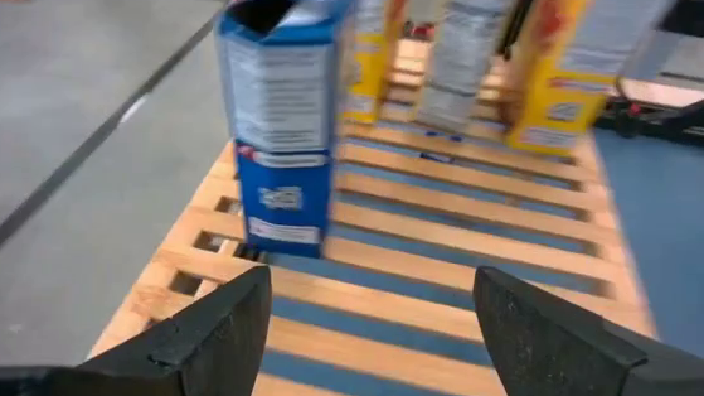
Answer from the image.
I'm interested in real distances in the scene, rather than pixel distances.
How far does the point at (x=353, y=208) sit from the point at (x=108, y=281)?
130.3 cm.

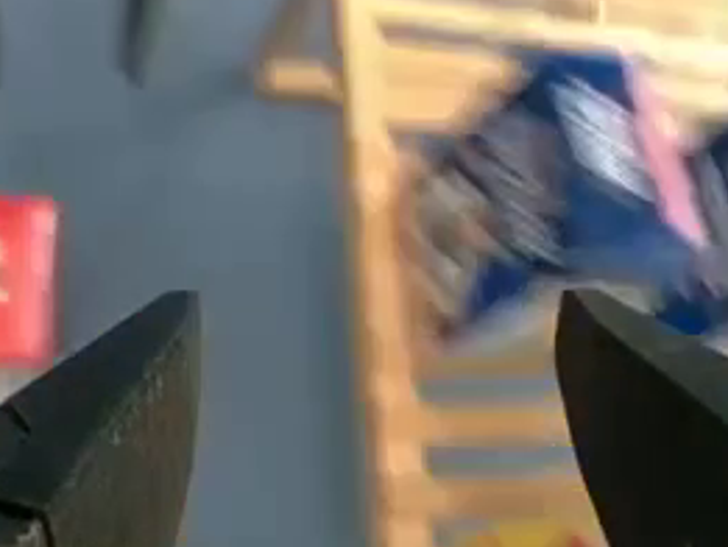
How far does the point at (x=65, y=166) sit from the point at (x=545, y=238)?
32.5 cm.

